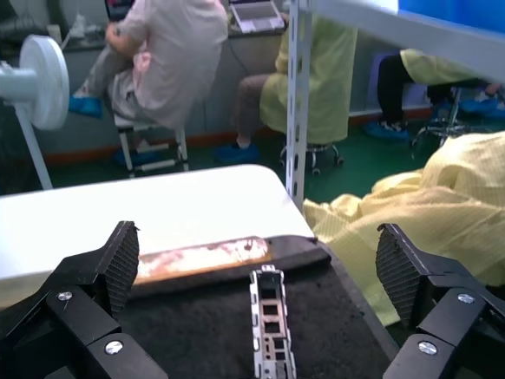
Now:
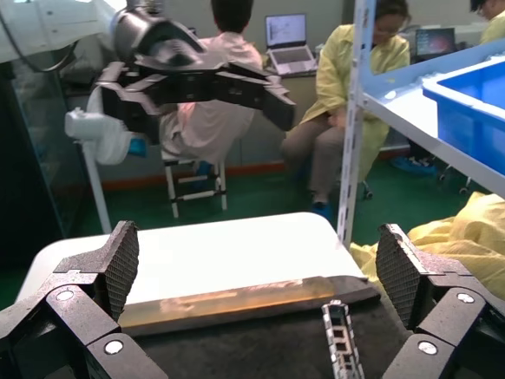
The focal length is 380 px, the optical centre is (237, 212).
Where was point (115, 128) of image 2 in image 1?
[51, 86]
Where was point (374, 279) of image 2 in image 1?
[327, 240]
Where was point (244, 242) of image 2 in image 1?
[169, 200]
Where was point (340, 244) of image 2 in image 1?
[289, 199]
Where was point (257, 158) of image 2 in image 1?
[222, 125]
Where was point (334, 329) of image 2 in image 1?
[265, 303]
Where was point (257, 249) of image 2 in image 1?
[184, 207]
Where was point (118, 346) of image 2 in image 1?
on the gripper
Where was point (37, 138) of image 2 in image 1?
out of view
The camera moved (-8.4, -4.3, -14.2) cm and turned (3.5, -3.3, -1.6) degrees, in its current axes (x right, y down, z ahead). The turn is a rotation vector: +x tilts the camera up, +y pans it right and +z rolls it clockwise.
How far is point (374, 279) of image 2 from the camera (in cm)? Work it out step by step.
Same point in image 1: (327, 240)
Lens distortion: small
Without the rotation = (327, 240) rotated by (-3.5, 3.3, 1.6) degrees = (350, 267)
Disparity in x = 350 − 374 = -24 px
Pixels from centre = 350 − 237 = 113 px
Depth = (focal length × move right − pixels from centre × move ahead) / disparity = (380 × (-8.4) − 113 × (-14.2)) / (-24) = (-3192 − (-1604.6)) / (-24) = -1587.4 / (-24) = 66.1 cm
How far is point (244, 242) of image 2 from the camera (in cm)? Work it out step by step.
Same point in image 1: (169, 200)
Lens distortion: small
Without the rotation = (169, 200) rotated by (-3.5, 3.3, 1.6) degrees = (191, 222)
Disparity in x = 191 − 244 = -53 px
Pixels from centre = 191 − 237 = -46 px
Depth = (focal length × move right − pixels from centre × move ahead) / disparity = (380 × (-8.4) − (-46) × (-14.2)) / (-53) = (-3192 − 653.2) / (-53) = -3845.2 / (-53) = 72.6 cm
